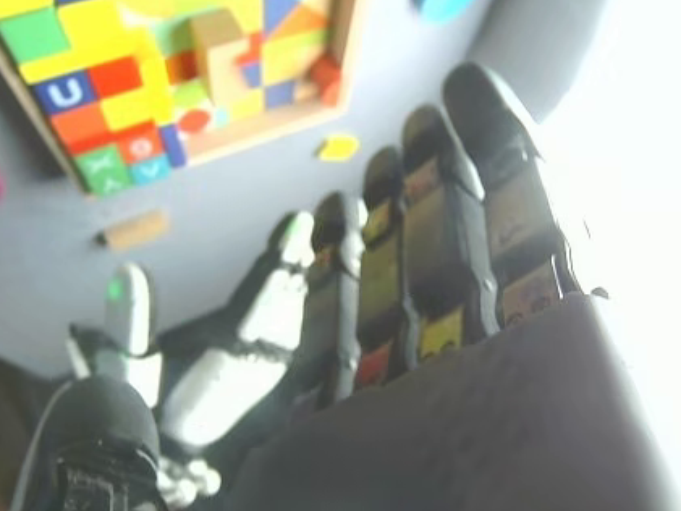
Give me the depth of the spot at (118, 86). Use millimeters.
354

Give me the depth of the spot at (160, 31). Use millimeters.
351

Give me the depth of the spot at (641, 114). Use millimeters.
518

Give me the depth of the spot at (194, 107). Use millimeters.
425

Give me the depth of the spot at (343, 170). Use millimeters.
655

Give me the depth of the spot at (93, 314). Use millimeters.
614

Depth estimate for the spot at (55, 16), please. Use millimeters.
295

